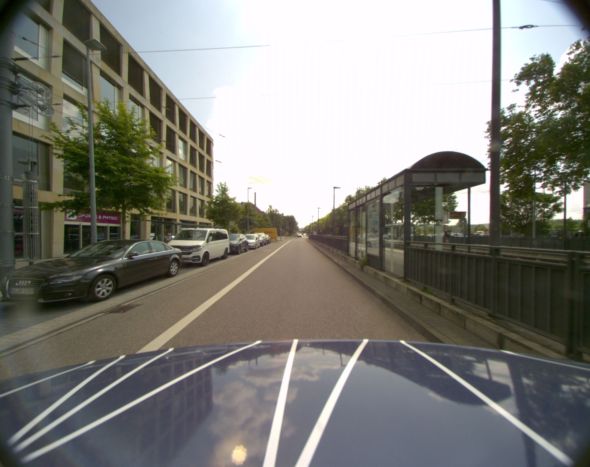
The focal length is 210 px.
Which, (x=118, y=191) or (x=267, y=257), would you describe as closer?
(x=118, y=191)

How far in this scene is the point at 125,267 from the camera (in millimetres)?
5691

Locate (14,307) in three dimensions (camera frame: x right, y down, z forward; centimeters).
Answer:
(-564, 143, 414)

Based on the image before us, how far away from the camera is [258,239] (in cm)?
2275

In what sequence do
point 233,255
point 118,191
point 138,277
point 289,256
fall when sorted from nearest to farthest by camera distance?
point 138,277
point 118,191
point 289,256
point 233,255

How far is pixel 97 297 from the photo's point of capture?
4854 mm

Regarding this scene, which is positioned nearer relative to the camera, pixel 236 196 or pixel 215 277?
pixel 215 277

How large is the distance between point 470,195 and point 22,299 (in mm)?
9540

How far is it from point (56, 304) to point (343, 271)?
7911 mm

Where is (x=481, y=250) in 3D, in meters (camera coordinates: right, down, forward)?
(13.41, 1.08, 14.98)

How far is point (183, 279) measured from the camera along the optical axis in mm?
7992

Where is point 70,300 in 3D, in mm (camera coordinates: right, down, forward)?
(-4755, 1368, 4366)

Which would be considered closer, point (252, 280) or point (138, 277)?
point (138, 277)

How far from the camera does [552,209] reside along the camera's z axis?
33972 mm

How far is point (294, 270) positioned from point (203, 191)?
3120 centimetres

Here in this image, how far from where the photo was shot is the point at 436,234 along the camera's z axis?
4.61 metres

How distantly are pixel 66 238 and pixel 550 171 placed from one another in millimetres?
40128

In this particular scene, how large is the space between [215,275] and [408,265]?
748cm

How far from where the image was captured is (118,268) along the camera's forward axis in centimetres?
550

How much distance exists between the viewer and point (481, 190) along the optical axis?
4.71 metres

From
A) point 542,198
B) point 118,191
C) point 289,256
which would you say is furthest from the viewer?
point 542,198

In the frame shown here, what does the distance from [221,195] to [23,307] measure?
72.1ft

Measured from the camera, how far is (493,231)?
2.65 metres
